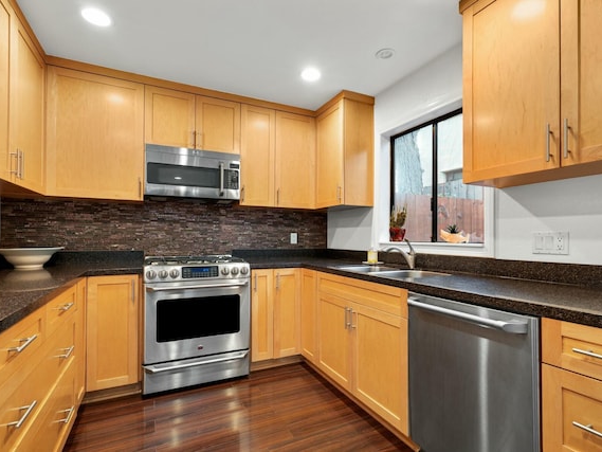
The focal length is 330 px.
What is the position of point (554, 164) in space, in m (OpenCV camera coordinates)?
(1.05, -0.25, 1.32)

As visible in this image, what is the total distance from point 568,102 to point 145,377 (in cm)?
286

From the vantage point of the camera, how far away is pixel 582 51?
1.22 metres

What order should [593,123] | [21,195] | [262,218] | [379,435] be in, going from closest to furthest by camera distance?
1. [593,123]
2. [379,435]
3. [21,195]
4. [262,218]

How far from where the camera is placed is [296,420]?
6.56 feet

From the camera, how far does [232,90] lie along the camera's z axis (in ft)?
9.51

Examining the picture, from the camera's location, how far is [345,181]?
9.47 ft

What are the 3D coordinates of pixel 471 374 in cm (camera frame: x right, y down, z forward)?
(70, 61, 133)

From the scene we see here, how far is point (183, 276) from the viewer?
242cm

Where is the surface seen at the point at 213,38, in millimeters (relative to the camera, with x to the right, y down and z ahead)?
(-567, -1214, 2138)

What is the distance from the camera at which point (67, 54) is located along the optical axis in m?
2.38

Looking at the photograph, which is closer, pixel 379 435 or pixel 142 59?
pixel 379 435

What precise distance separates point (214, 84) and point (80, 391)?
8.00ft

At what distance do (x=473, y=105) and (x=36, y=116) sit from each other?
2.74 meters

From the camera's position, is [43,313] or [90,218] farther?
[90,218]

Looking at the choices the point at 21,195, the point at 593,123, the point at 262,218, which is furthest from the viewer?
the point at 262,218

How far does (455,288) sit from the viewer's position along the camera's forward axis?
1.43 m

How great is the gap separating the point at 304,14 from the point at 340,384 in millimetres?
2365

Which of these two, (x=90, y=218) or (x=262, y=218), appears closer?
(x=90, y=218)

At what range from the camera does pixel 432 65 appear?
233cm

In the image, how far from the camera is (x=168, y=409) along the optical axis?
2162 millimetres

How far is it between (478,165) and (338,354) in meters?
1.52

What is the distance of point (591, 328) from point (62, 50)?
326 cm
